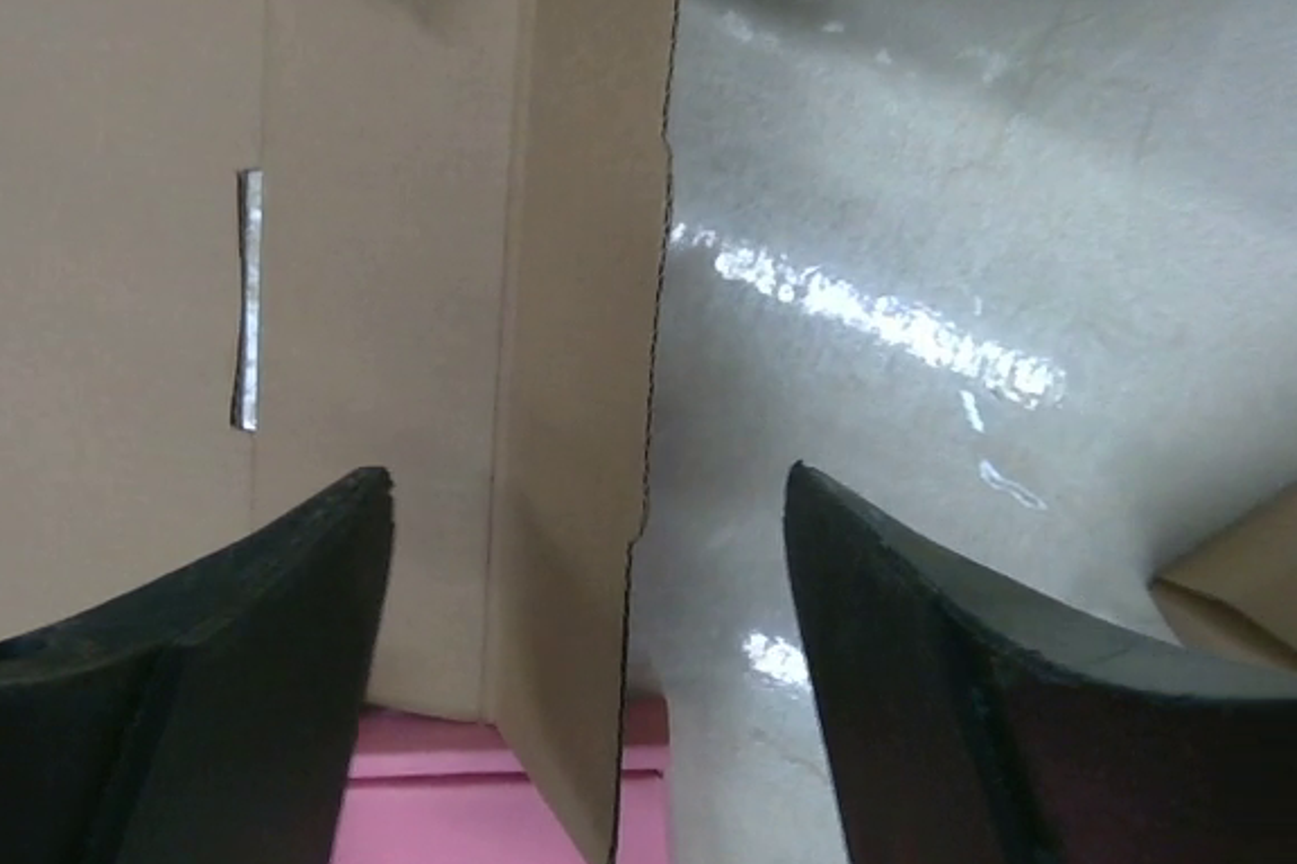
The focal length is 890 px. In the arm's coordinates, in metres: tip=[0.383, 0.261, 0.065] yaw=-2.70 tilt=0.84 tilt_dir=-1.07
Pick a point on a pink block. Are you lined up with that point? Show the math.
Pink block: at (447, 826)
Going straight down, the gripper lands at: (585, 486)
Error right in the image ≈ -0.032 m
Error up in the image ≈ -0.077 m
Image right, in the arm's axes = (cos(yaw), sin(yaw)) = (cos(-2.70), sin(-2.70)) = (-0.904, -0.427)
Image up, in the arm's axes = (-sin(yaw), cos(yaw)) = (0.427, -0.904)
Move = error right * image right + error up * image up = -0.032 * (-0.904, -0.427) + (-0.077) * (0.427, -0.904) = (-0.004, 0.083) m
Goal = tip + move = (0.383, 0.261) + (-0.004, 0.083) = (0.379, 0.344) m
Length of the move = sqrt((-0.004)^2 + 0.083^2) = 0.083 m
Lined up (within 0.02 m)? 0.083 >= 0.02, so no
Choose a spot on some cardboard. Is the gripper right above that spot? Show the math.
Cardboard: at (102, 32)
Going straight down, the gripper lands at: (585, 486)
Error right in the image ≈ -0.113 m
Error up in the image ≈ 0.095 m
Image right, in the arm's axes = (cos(yaw), sin(yaw)) = (cos(-2.70), sin(-2.70)) = (-0.904, -0.427)
Image up, in the arm's axes = (-sin(yaw), cos(yaw)) = (0.427, -0.904)
Move = error right * image right + error up * image up = -0.113 * (-0.904, -0.427) + 0.095 * (0.427, -0.904) = (0.143, -0.038) m
Goal = tip + move = (0.383, 0.261) + (0.143, -0.038) = (0.526, 0.223) m
Length of the move = sqrt(0.143^2 + (-0.038)^2) = 0.148 m
Lined up (within 0.02 m)? 0.148 >= 0.02, so no
